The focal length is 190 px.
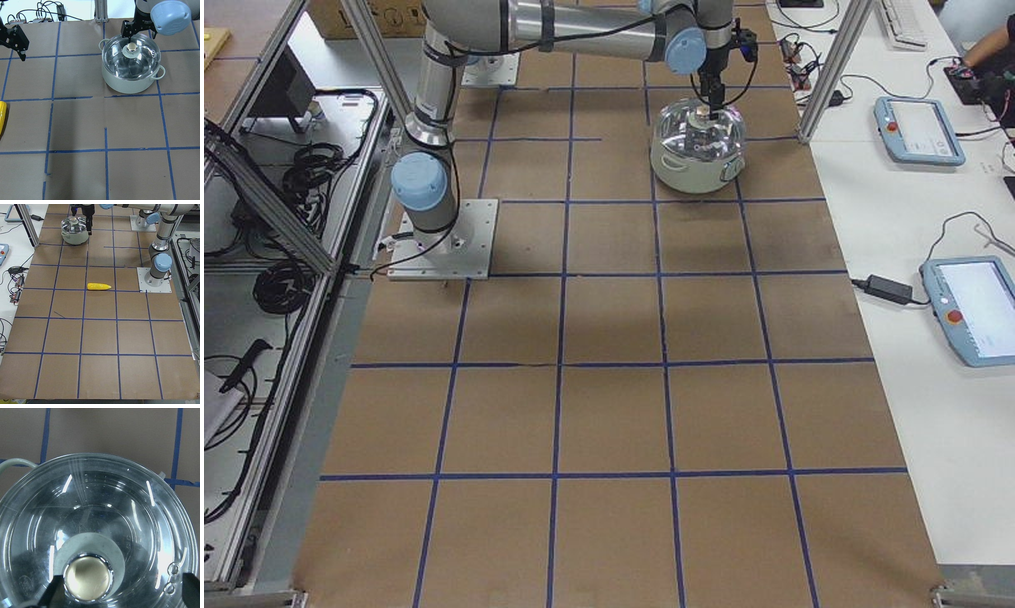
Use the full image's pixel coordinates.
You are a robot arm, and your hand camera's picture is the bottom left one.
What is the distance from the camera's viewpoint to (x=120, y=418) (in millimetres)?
355

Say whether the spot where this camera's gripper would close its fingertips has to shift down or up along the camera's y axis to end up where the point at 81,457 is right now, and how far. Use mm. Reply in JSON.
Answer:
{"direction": "up", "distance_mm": 114}

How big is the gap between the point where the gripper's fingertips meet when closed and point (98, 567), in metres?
0.021

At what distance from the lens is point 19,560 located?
0.241 meters

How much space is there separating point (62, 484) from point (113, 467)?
0.067m

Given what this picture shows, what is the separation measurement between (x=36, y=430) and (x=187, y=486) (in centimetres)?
29.7

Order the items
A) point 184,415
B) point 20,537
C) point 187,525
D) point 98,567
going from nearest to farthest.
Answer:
point 98,567 < point 187,525 < point 20,537 < point 184,415

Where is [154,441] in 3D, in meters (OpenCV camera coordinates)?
(0.101, -0.124, 0.355)

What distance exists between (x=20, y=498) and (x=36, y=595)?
0.407ft

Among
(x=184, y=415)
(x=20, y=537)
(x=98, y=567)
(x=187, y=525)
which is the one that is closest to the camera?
(x=98, y=567)

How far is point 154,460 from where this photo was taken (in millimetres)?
356

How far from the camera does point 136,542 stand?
10.63 inches

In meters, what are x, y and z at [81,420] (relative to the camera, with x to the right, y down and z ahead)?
(-0.034, -0.160, 0.356)

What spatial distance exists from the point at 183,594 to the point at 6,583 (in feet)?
0.628

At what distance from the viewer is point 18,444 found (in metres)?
0.356

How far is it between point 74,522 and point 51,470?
0.266 ft

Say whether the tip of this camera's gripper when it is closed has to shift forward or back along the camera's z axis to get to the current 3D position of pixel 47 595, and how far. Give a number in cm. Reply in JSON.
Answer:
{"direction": "back", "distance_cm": 4.2}

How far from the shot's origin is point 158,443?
355 millimetres

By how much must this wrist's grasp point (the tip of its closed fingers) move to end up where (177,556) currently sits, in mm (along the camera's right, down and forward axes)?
(75, 1, 71)

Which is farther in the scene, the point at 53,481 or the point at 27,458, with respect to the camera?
the point at 27,458

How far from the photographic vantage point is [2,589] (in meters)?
0.223

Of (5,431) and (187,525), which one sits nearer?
(187,525)

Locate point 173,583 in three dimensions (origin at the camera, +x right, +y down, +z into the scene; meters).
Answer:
(0.088, 0.091, 0.230)

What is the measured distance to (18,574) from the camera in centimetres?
23.9

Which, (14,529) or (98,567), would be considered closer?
(98,567)

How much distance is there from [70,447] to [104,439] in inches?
2.51

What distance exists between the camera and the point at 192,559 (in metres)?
0.220
